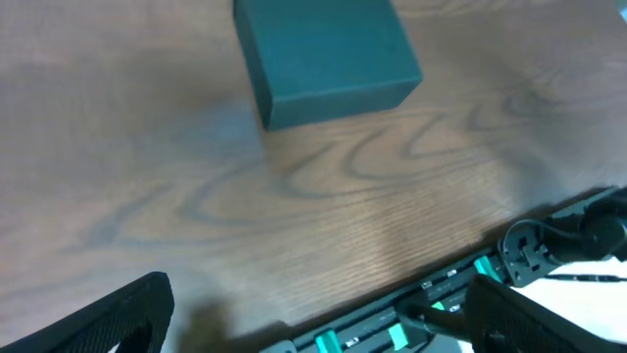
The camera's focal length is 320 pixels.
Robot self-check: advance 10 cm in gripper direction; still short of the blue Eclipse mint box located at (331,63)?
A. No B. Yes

B

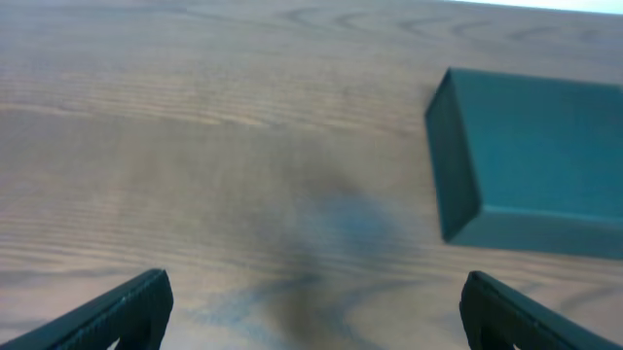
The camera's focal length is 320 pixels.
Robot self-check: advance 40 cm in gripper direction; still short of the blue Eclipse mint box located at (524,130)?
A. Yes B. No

B

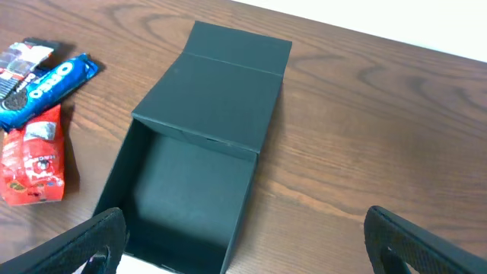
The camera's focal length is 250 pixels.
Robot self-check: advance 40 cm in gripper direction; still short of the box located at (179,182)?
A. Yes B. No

B

